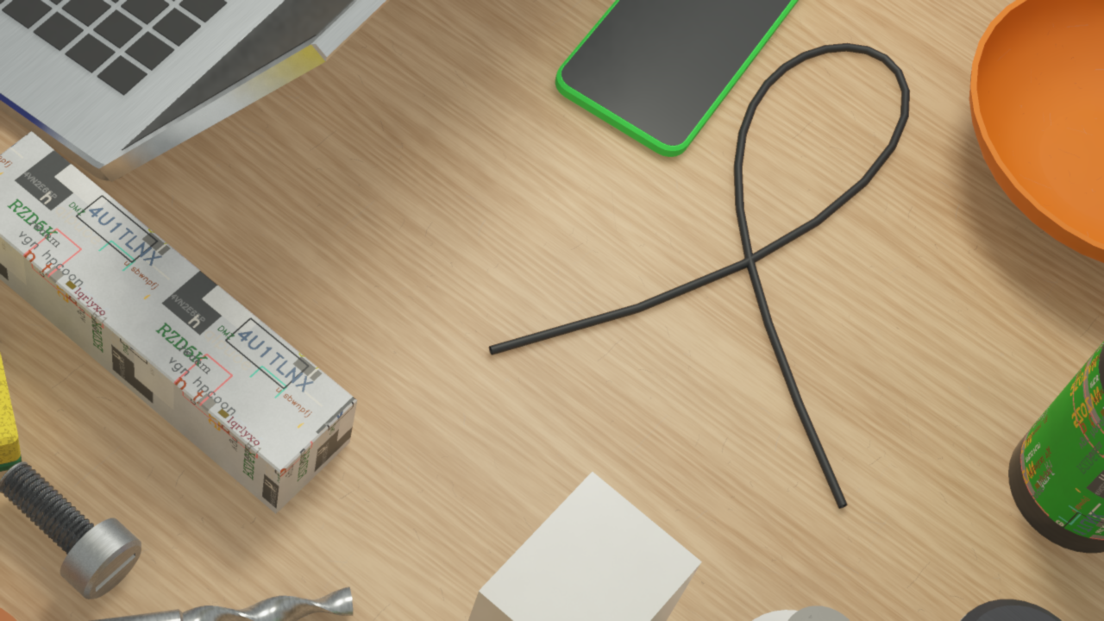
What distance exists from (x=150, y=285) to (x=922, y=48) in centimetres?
42.5

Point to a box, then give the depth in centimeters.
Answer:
[166,328], 77.7 centimeters

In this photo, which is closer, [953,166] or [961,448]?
[961,448]

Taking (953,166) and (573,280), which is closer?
(573,280)

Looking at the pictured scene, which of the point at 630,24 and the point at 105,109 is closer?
the point at 105,109

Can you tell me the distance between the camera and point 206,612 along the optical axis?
75.1 centimetres

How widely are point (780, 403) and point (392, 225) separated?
194mm

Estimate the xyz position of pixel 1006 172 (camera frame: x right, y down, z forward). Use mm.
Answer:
(212, -65, 889)

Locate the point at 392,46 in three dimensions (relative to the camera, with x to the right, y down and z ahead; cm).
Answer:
(-7.7, -12.8, 92.2)

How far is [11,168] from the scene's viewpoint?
31.63 inches

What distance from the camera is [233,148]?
2.874 feet

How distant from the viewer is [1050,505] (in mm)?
827

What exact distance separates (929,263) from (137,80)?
38.2 centimetres

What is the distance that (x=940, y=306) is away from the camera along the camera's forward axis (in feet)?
2.95

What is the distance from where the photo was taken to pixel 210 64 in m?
0.88

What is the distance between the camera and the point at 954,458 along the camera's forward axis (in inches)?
33.76

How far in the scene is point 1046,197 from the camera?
0.94 meters

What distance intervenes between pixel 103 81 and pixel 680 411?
0.30 meters
